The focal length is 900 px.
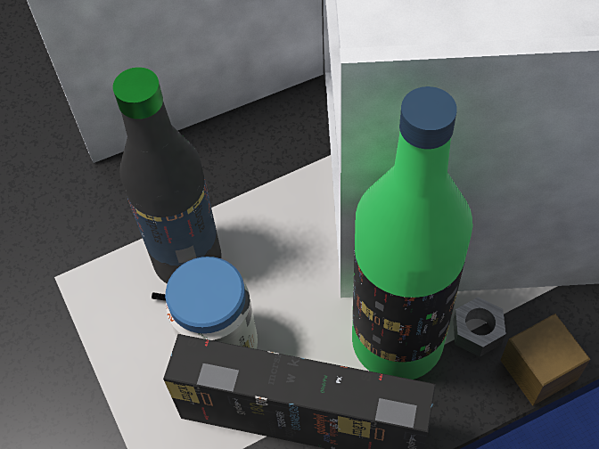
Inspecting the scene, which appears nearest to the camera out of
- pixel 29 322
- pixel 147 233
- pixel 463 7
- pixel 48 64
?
pixel 463 7

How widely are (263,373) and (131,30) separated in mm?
300

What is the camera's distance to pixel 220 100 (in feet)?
2.78

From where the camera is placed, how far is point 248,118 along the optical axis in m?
0.86

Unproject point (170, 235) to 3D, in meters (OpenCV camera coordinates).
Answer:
(-0.099, 0.009, 0.694)

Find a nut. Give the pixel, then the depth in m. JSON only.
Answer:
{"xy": [485, 314], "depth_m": 0.734}

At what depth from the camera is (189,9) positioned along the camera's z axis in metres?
0.74

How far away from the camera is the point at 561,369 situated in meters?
0.67

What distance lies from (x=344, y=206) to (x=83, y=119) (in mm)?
278

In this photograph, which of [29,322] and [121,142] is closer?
[29,322]

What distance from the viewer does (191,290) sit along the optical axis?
656 mm

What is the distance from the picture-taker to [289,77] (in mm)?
865

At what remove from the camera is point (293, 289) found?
0.77 m

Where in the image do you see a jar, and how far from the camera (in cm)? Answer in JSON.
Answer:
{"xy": [210, 303], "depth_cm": 65.0}

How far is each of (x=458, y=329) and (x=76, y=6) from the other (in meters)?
0.39

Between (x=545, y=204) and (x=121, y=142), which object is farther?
(x=121, y=142)

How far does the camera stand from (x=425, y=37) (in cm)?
51.6

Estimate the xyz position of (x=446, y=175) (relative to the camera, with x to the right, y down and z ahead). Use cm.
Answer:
(8.6, -2.9, 52.4)

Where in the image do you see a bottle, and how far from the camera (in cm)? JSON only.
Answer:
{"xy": [162, 177], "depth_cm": 64.0}

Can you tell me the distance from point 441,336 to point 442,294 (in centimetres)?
8.4
